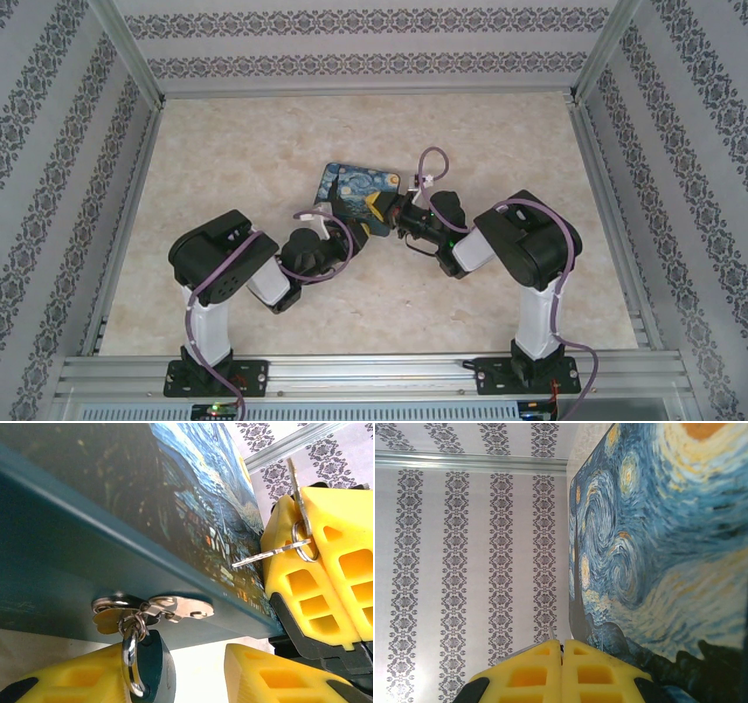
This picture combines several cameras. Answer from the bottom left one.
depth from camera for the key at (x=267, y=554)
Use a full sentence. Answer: Along the camera's viewing axis, the key at (x=267, y=554) is 9.1 cm out.
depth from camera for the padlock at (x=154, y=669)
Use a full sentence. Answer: Along the camera's viewing axis, the padlock at (x=154, y=669) is 7.9 cm out.
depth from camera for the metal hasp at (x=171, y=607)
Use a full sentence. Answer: Along the camera's viewing axis, the metal hasp at (x=171, y=607) is 6.4 cm out.
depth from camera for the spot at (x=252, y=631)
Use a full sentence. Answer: Along the camera's viewing axis, the spot at (x=252, y=631) is 10.1 cm out.
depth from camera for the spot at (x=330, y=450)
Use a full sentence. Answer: Along the camera's viewing axis, the spot at (x=330, y=450) is 66.0 cm out.
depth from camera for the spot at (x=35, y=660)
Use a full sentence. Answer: Along the camera's viewing axis, the spot at (x=35, y=660) is 8.6 cm out.
